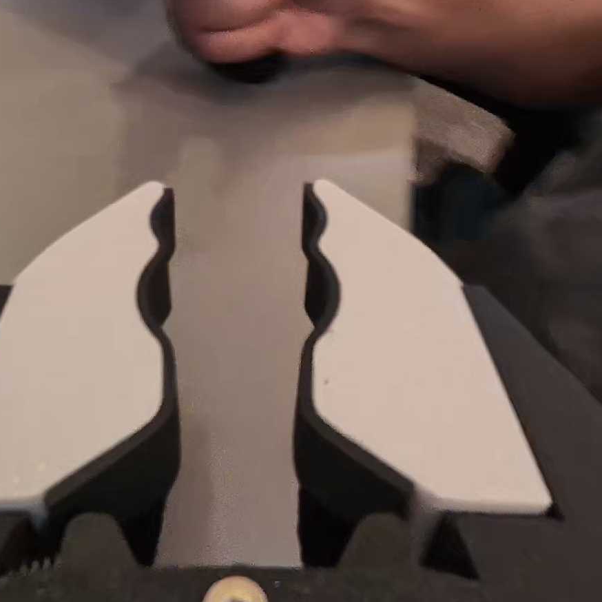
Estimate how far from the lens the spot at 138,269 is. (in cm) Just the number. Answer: 9.4
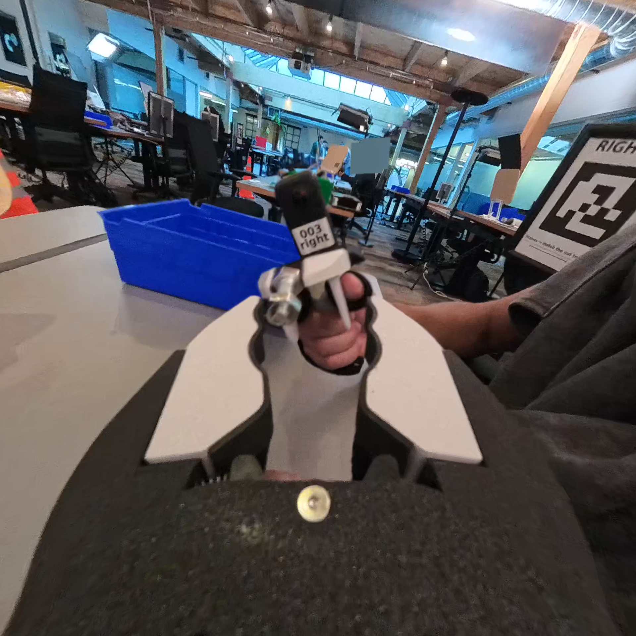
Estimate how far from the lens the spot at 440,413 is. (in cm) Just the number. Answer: 7.0
